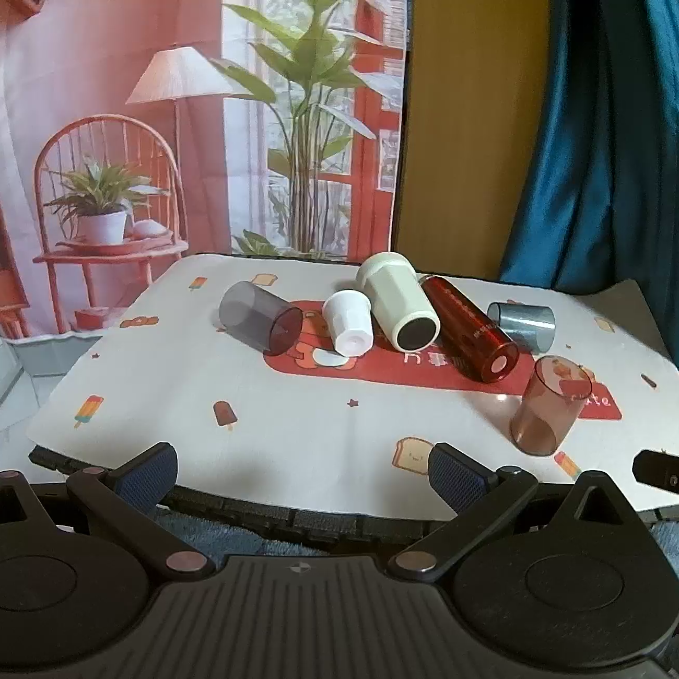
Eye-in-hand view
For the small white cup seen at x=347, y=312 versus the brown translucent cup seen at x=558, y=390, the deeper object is the small white cup.
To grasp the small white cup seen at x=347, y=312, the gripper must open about 53mm.
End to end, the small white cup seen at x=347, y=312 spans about 85mm.
